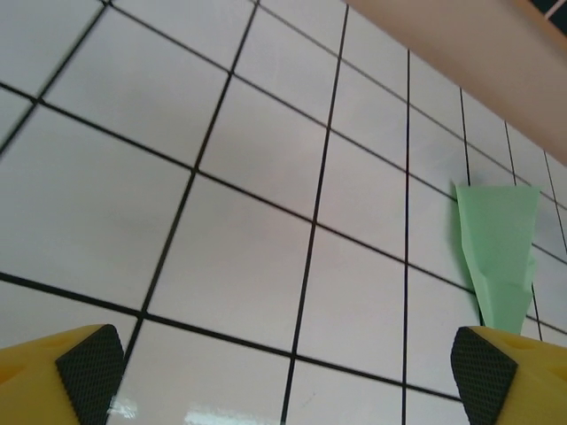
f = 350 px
camera to the spot at <81, 406> distance pls
Round it.
=> The distance from the camera to the spot at <81, 406> comes out to 3 inches.
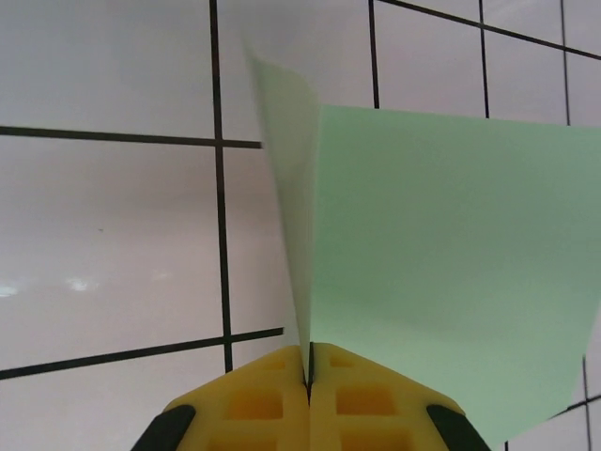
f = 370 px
camera to the spot at <110, 419> distance pls
Round it.
=> The distance from the camera to the spot at <110, 419> comes out to 6 inches.
